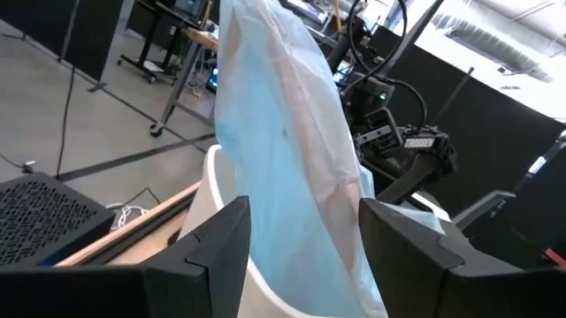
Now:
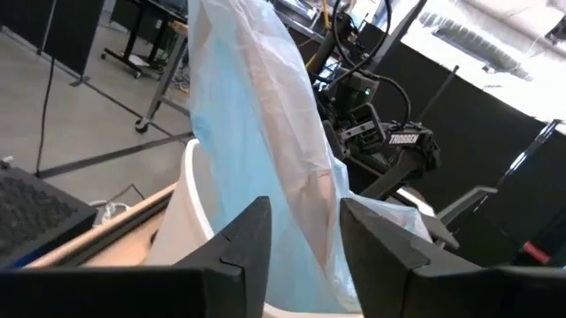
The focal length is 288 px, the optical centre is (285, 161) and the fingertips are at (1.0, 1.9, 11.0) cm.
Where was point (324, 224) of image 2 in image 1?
[349, 230]
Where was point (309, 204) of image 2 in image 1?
[337, 210]
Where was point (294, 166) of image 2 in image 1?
[324, 174]
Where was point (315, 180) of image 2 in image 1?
[343, 187]
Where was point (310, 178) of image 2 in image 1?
[339, 186]
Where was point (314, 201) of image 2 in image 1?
[342, 208]
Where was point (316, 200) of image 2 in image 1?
[343, 206]
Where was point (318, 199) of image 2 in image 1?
[346, 205]
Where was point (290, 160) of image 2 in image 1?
[320, 168]
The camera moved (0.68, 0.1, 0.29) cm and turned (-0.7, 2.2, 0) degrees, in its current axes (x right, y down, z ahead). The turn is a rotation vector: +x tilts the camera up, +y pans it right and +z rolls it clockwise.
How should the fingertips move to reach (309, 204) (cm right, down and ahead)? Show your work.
Match in image 1: (337, 210)
Lens distortion: small
Without the rotation = (337, 210) rotated by (0.7, -2.2, 0) degrees = (326, 206)
Disparity in x = 326 - 309 = 17 px
Pixels from centre = 326 - 285 = 41 px
Depth = (focal length × move right - pixels from centre × move ahead) / disparity = (288 × 0.68 - 41 × 0.29) / 17 = (195.84 - 11.89) / 17 = 183.95 / 17 = 10.8 cm
Right of the camera = (x - centre x) × depth / focal length = (309 - 285) × 10.8 / 288 = 0.9 cm
Down from the camera = (y - centre y) × depth / focal length = (204 - 161) × 10.8 / 288 = 1.6 cm
Offset = (right, down, depth) - fingertips = (0.9, 1.6, 10.8) - (1.0, 1.9, 11.0) = (-0.1, -0.3, -0.2) cm
Between the fingers? yes
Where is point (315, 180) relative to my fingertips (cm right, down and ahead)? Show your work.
Match in image 1: (343, 187)
Lens distortion: small
Without the rotation = (343, 187) rotated by (0.7, -2.2, 0) degrees = (332, 183)
Disparity in x = 332 - 315 = 17 px
Pixels from centre = 332 - 285 = 47 px
Depth = (focal length × move right - pixels from centre × move ahead) / disparity = (288 × 0.68 - 47 × 0.29) / 17 = (195.84 - 13.63) / 17 = 182.21 / 17 = 10.7 cm
Right of the camera = (x - centre x) × depth / focal length = (315 - 285) × 10.7 / 288 = 1.1 cm
Down from the camera = (y - centre y) × depth / focal length = (180 - 161) × 10.7 / 288 = 0.7 cm
Offset = (right, down, depth) - fingertips = (1.1, 0.7, 10.7) - (1.0, 1.9, 11.0) = (0.1, -1.2, -0.3) cm
Between the fingers? maybe
